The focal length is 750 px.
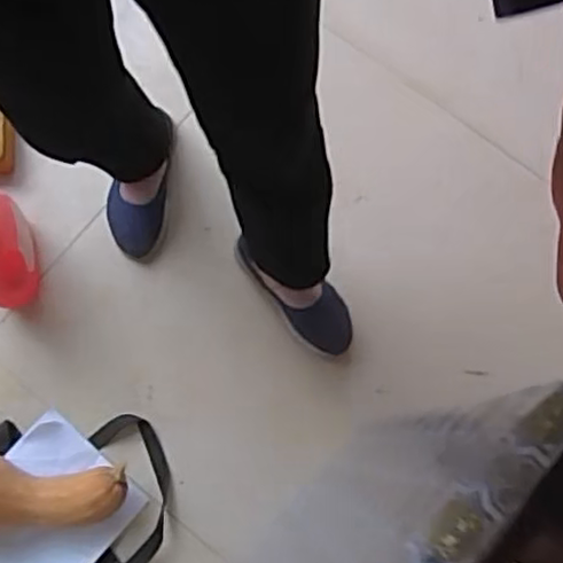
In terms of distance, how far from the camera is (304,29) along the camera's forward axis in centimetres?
68.7

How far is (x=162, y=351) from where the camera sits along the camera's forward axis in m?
1.180

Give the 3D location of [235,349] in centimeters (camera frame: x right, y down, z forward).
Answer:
(-7.4, 10.8, 118.8)

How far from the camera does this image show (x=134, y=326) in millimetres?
1184

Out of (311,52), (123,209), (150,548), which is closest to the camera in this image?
(311,52)

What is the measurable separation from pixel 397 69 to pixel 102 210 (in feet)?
1.790

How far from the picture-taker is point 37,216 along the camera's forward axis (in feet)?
3.921

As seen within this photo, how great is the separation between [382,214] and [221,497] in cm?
52.8

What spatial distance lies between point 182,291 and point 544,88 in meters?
0.673

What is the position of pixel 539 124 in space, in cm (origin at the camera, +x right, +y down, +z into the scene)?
(42.2, -25.7, 124.4)

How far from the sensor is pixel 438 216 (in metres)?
1.267

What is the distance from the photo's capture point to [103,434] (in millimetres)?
1142

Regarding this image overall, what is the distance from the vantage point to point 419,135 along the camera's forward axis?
1.275 m

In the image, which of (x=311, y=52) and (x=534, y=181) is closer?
(x=311, y=52)

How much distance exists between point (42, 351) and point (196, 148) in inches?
16.28

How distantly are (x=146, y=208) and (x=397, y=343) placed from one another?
46.0cm

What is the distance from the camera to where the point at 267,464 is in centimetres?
113.4

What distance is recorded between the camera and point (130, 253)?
47.13 inches

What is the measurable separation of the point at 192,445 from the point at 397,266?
0.446 m

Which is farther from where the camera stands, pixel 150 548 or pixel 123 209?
pixel 123 209

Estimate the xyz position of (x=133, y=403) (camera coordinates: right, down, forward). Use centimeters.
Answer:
(-23.2, 19.1, 115.7)

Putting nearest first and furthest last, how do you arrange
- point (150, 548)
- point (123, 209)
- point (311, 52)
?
1. point (311, 52)
2. point (150, 548)
3. point (123, 209)
